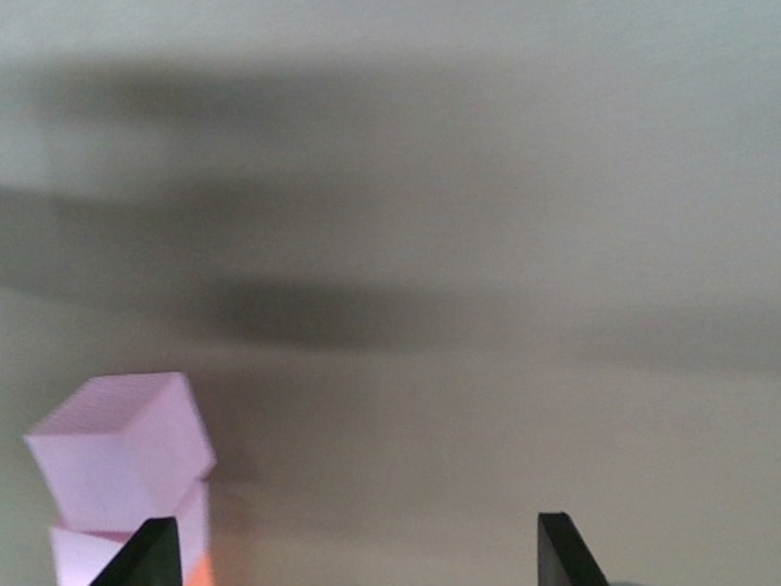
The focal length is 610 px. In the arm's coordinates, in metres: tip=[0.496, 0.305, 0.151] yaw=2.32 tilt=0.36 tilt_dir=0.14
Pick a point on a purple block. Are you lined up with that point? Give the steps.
Purple block: at (80, 566)
Where the gripper would land: (441, 303)
Gap right in the image ~ -0.180 m
Gap up in the image ~ -0.137 m
Image right, in the arm's axes = (cos(yaw), sin(yaw)) = (cos(2.32), sin(2.32)) = (-0.681, 0.732)
Image up, in the arm's axes = (-sin(yaw), cos(yaw)) = (-0.732, -0.681)
Move = gap right * image right + gap up * image up = -0.180 * (-0.681, 0.732) + (-0.137) * (-0.732, -0.681) = (0.223, -0.038) m
New position = tip + move = (0.496, 0.305) + (0.223, -0.038) = (0.719, 0.267) m
Length of the move = sqrt(0.223**2 + (-0.038)**2) = 0.226 m
Lined up (within 0.02 m)? 0.226 >= 0.02, so no
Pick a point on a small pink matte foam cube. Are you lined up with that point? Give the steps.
Small pink matte foam cube: at (123, 448)
Where the gripper would land: (441, 303)
Gap right in the image ~ -0.141 m
Gap up in the image ~ -0.057 m
Image right, in the arm's axes = (cos(yaw), sin(yaw)) = (cos(2.32), sin(2.32)) = (-0.681, 0.732)
Image up, in the arm's axes = (-sin(yaw), cos(yaw)) = (-0.732, -0.681)
Move = gap right * image right + gap up * image up = -0.141 * (-0.681, 0.732) + (-0.057) * (-0.732, -0.681) = (0.138, -0.064) m
New position = tip + move = (0.496, 0.305) + (0.138, -0.064) = (0.634, 0.241) m
Length of the move = sqrt(0.138**2 + (-0.064)**2) = 0.152 m
Lined up (within 0.02 m)? 0.152 >= 0.02, so no
